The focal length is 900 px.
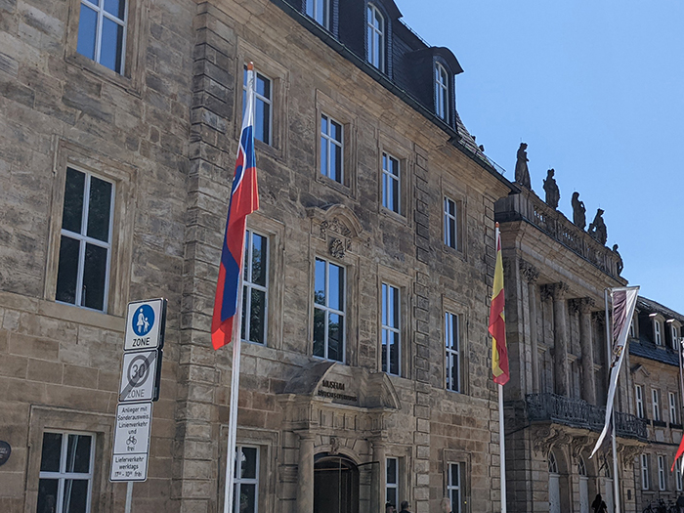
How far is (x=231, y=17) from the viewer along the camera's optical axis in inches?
682

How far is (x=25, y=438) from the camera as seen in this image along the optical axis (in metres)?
12.6

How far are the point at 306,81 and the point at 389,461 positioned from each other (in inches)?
345

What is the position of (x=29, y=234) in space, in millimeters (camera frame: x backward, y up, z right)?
(-13130, 312, -4347)

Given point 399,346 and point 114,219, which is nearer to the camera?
point 114,219

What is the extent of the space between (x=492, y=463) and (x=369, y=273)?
26.3 feet

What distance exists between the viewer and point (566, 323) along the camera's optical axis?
125ft

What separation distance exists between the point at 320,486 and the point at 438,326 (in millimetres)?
5727

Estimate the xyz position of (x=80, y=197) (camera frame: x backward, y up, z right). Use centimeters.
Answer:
(-1421, 89, -396)

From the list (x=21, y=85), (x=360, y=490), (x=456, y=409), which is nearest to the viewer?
(x=21, y=85)

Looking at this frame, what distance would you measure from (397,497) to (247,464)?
18.0ft

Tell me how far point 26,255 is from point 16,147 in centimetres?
153

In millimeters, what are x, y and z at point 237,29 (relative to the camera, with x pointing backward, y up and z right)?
(-17486, 4326, -1963)

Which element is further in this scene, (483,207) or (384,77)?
(483,207)

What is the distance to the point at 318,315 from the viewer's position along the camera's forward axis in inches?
747

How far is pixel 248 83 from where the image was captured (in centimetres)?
1192

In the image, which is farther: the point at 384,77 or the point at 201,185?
the point at 384,77

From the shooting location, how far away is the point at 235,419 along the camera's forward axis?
999 centimetres

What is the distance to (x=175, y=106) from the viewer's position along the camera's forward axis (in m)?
16.1

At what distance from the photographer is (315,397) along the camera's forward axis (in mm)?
17266

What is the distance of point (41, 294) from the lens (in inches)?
518

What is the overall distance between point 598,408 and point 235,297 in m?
29.7

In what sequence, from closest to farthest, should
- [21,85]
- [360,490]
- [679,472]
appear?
[21,85], [360,490], [679,472]
